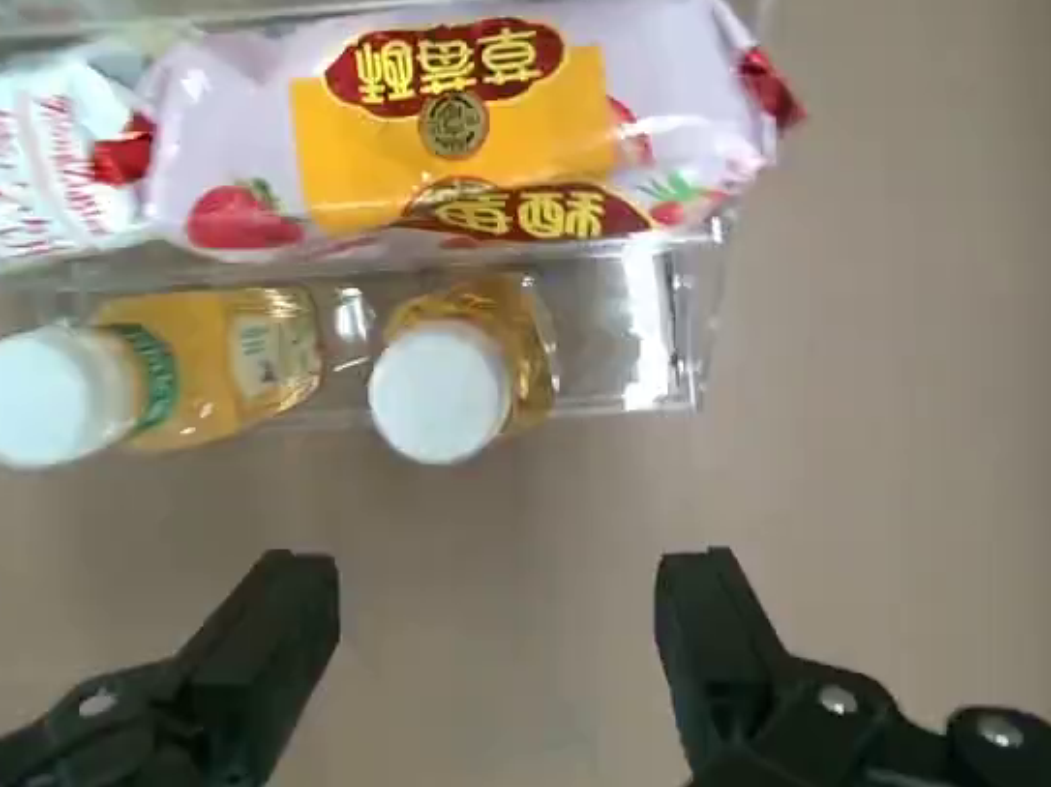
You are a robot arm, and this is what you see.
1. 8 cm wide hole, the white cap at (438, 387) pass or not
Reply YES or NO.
YES
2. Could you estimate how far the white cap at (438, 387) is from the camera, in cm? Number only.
20.9
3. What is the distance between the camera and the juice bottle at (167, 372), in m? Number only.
0.253
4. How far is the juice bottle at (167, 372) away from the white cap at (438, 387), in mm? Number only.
108
